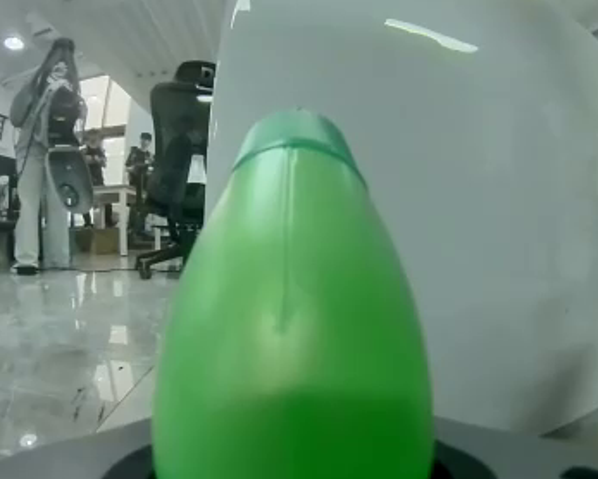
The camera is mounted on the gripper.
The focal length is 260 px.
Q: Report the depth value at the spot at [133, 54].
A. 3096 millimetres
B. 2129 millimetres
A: A. 3096 millimetres
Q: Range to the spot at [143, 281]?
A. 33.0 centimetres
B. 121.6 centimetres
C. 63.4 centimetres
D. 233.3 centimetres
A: B. 121.6 centimetres
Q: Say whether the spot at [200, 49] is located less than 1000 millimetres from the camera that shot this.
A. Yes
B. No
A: B. No
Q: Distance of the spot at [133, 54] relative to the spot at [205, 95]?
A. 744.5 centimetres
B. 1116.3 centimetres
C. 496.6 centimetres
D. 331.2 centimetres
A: D. 331.2 centimetres
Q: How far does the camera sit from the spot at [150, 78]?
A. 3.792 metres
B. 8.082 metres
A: A. 3.792 metres
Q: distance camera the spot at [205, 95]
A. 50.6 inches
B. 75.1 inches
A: A. 50.6 inches
